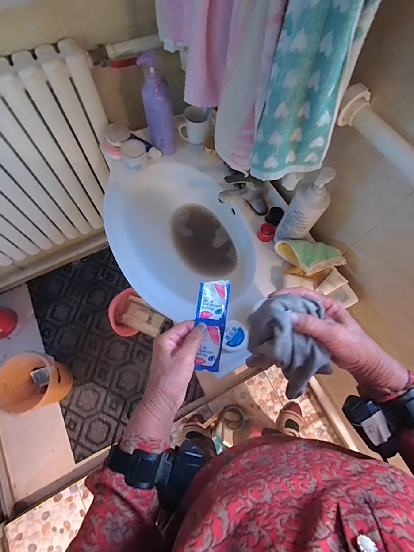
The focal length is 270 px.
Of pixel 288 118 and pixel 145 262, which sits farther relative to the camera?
pixel 145 262

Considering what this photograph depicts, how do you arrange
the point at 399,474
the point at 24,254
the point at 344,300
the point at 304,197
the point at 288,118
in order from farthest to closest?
the point at 24,254 > the point at 344,300 > the point at 304,197 > the point at 288,118 > the point at 399,474

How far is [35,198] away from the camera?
1.006 meters

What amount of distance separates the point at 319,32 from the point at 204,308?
0.383m

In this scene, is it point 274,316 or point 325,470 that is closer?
point 325,470

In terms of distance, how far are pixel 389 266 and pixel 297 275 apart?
20.4 cm

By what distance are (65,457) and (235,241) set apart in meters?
1.253

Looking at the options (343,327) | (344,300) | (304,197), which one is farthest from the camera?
(344,300)

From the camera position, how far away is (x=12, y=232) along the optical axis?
1.103 m

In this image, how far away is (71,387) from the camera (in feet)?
4.385

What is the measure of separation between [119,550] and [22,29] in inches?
42.34

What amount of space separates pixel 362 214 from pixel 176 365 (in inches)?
20.72

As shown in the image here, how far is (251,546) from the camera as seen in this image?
204 millimetres

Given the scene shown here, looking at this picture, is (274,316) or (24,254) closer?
(274,316)

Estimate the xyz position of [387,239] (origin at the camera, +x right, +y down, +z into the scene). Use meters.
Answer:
(0.381, -0.076, 0.569)

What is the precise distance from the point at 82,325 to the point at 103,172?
2.742 feet

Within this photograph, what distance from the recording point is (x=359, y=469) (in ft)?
0.868

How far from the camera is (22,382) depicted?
1.246m

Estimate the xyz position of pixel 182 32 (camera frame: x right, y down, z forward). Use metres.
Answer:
(-0.050, -0.503, 0.557)

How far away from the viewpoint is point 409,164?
1.381 ft

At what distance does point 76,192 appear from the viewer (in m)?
1.053

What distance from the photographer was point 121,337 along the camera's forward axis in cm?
139.9

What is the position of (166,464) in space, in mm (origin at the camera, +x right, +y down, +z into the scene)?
(-50, 228, 326)
